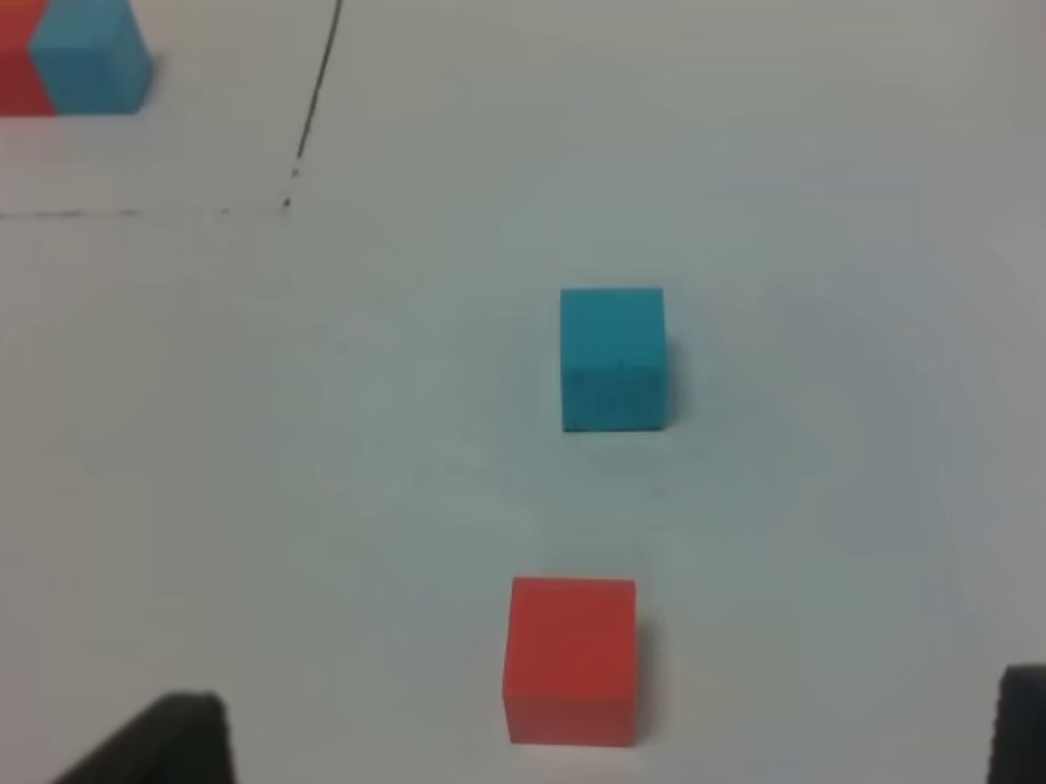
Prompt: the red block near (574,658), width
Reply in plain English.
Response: Just about 3.9 cm.

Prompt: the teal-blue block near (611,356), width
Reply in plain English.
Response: Just about 3.7 cm.

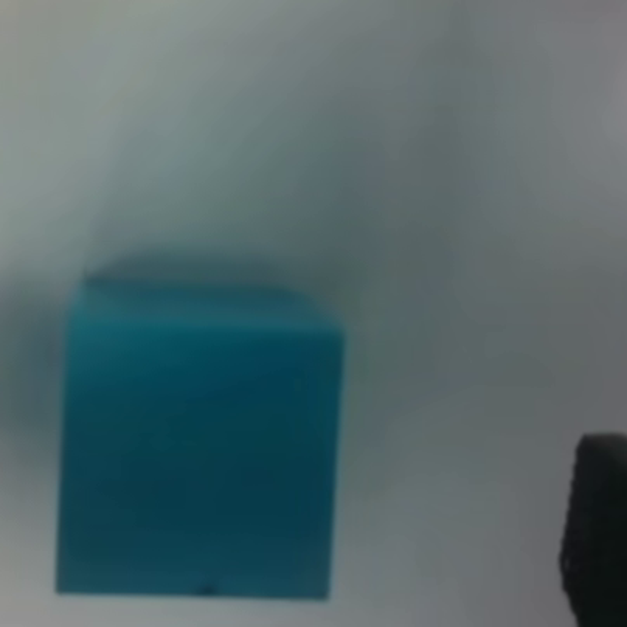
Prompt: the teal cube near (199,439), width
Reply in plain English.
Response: Just about 3.7 cm.

